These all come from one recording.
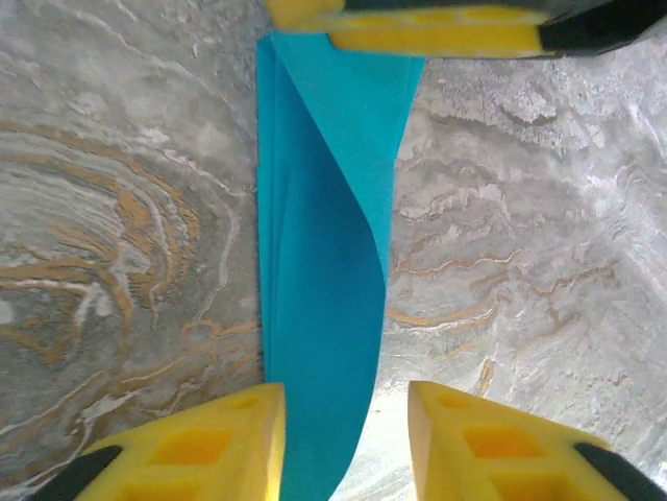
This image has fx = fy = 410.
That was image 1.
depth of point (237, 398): 82 mm
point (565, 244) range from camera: 180 mm
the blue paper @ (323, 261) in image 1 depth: 119 mm
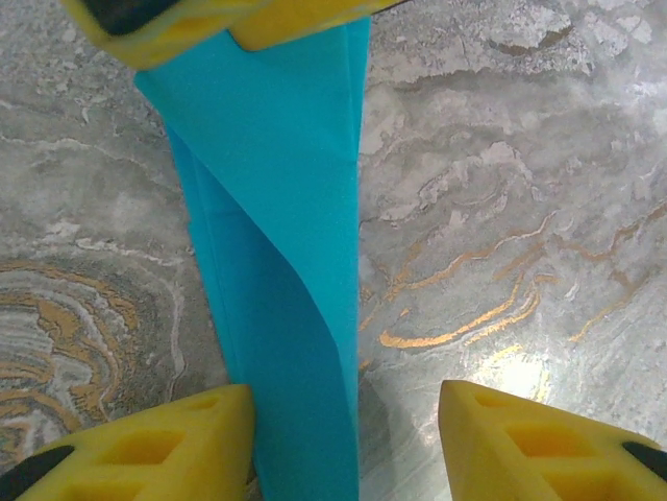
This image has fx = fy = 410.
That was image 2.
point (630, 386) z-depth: 127 mm
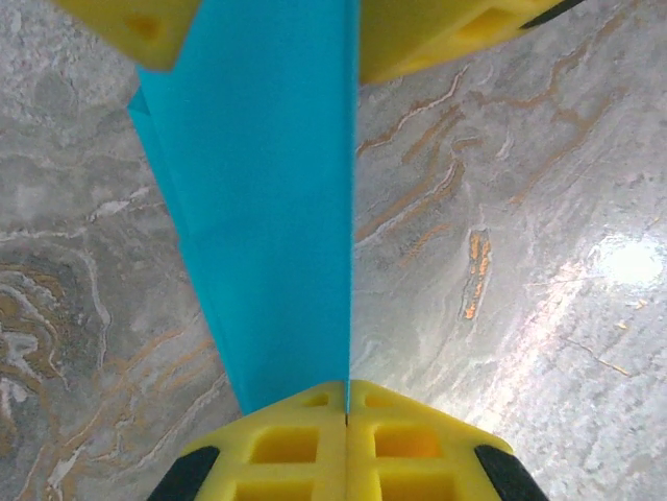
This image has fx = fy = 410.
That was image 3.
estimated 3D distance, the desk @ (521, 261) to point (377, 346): 45 mm
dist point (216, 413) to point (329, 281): 44 mm
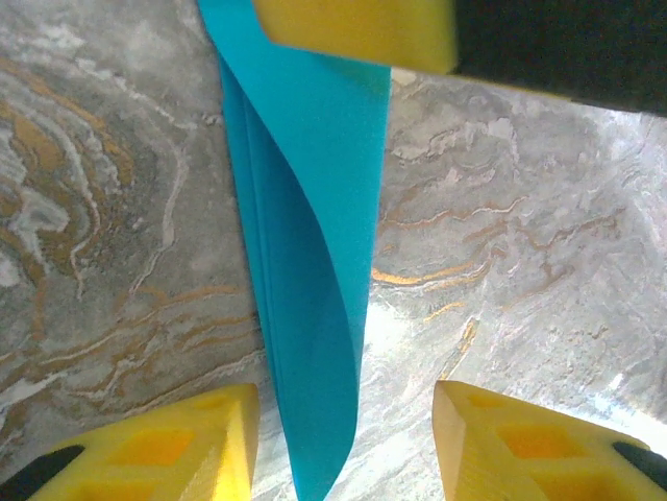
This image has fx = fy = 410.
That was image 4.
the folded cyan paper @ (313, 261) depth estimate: 100 mm
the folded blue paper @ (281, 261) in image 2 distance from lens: 100 mm
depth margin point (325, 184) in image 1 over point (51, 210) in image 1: 32 mm
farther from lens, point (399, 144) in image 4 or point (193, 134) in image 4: point (399, 144) in image 4
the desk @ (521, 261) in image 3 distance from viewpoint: 110 mm
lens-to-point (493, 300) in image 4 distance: 141 mm
